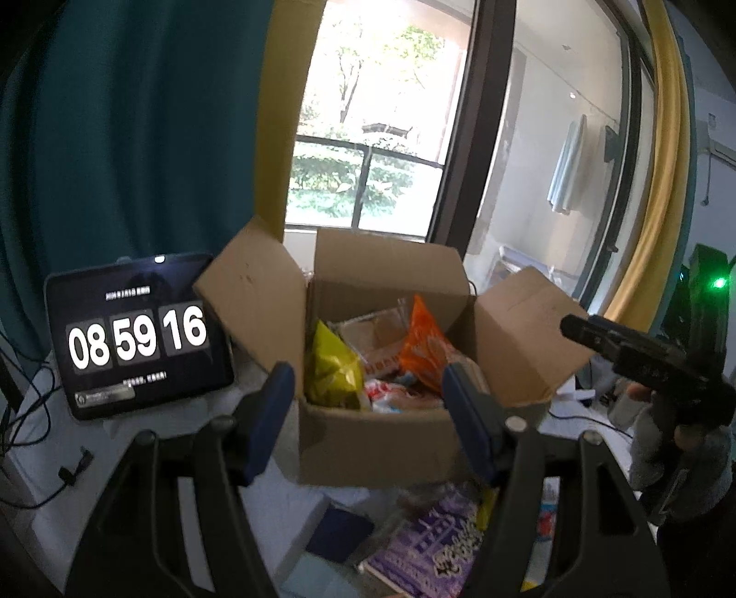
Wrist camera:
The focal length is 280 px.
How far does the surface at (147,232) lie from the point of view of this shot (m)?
approximately 0.265 meters

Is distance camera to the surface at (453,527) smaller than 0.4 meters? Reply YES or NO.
YES

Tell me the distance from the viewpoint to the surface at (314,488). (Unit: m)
approximately 0.245 meters

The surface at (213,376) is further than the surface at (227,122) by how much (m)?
approximately 0.096 meters

